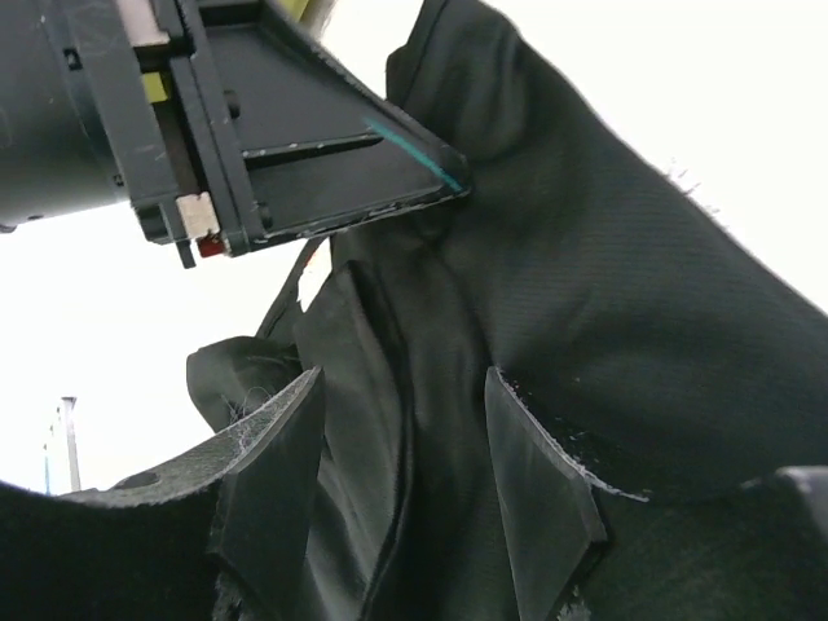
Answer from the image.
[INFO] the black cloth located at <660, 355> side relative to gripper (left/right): Right.
